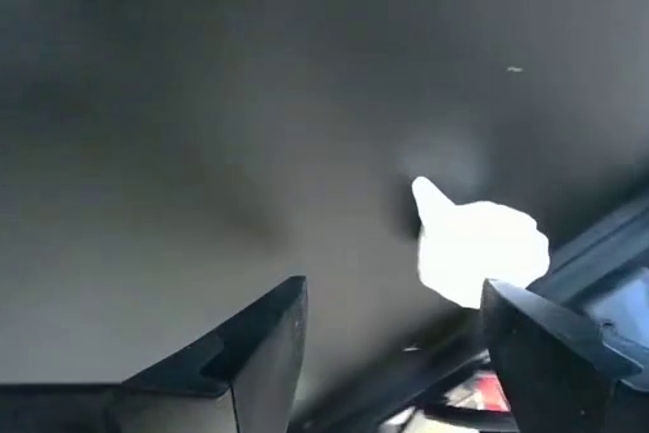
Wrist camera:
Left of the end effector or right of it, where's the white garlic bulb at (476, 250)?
Right.
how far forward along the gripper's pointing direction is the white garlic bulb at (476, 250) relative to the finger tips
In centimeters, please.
Around 2.3 cm.
